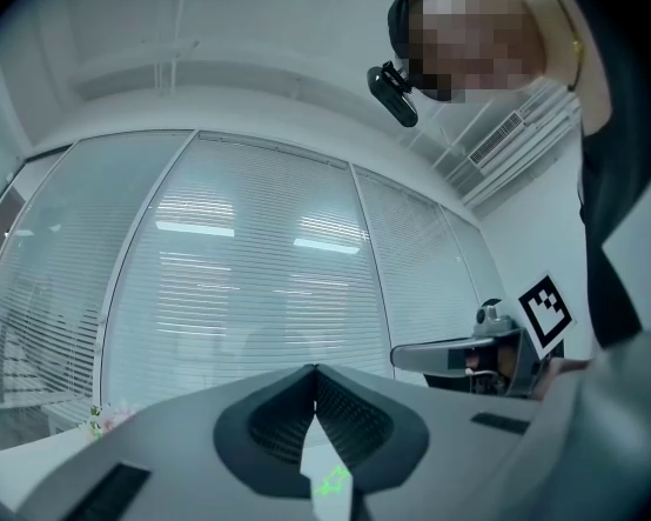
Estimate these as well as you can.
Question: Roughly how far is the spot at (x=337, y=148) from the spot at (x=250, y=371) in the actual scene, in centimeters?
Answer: 150.6cm.

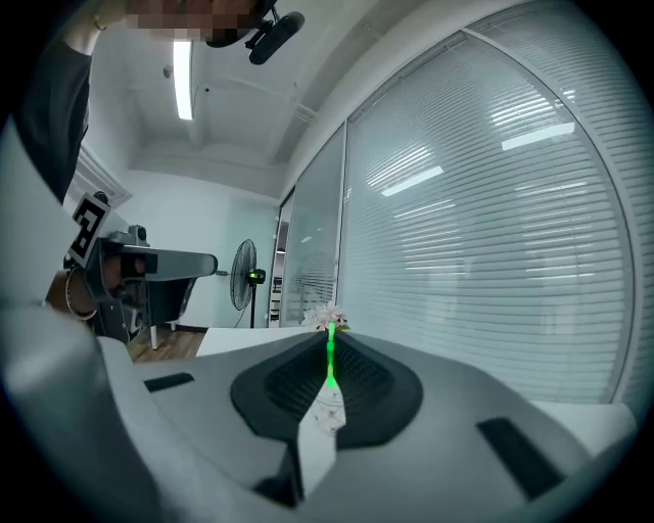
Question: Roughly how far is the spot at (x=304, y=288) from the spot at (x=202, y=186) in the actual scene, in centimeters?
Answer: 249.7cm.

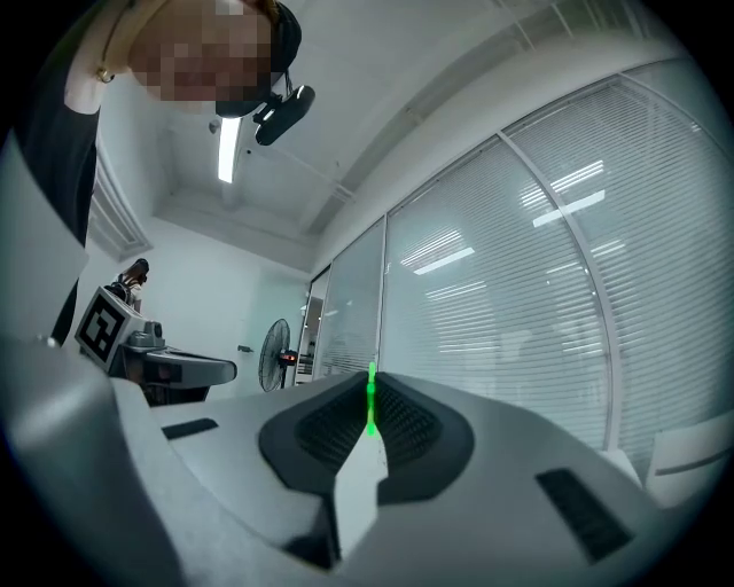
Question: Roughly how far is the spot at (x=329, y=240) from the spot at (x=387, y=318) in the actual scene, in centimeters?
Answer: 201.6cm.

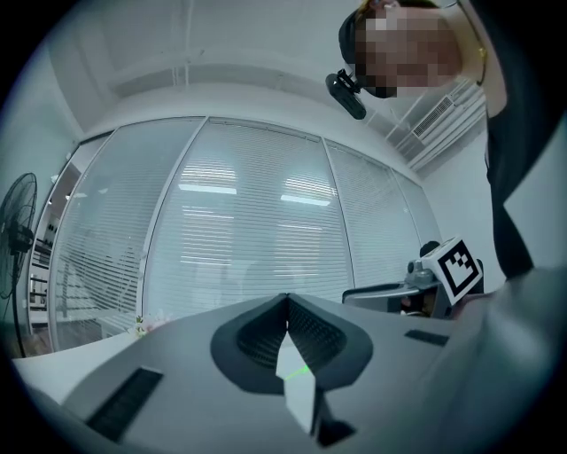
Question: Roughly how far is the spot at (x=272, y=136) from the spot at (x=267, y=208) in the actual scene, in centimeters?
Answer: 69.5cm.

